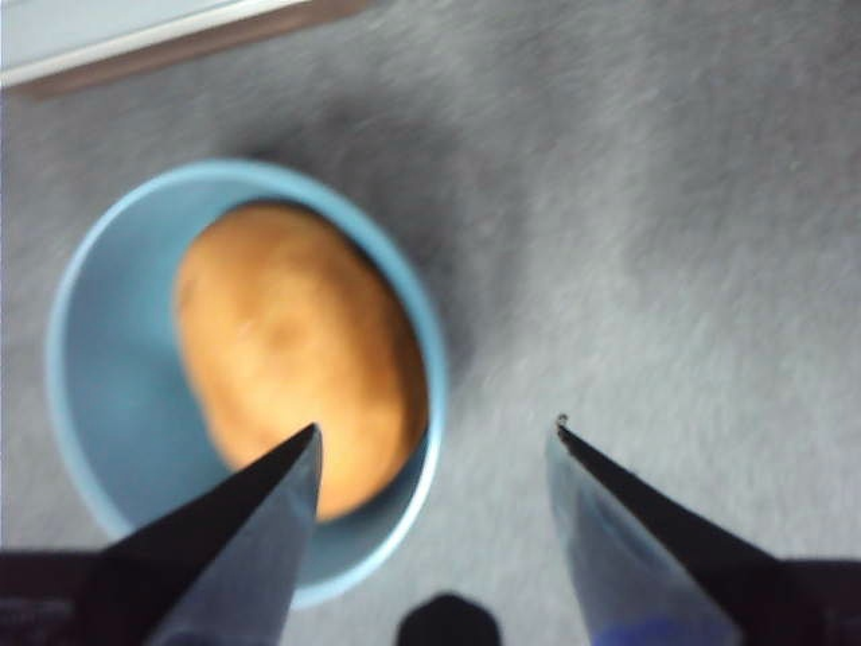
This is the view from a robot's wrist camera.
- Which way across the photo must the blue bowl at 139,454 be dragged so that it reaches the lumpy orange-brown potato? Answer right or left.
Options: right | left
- right
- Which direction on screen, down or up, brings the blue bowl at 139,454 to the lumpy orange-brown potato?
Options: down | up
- up
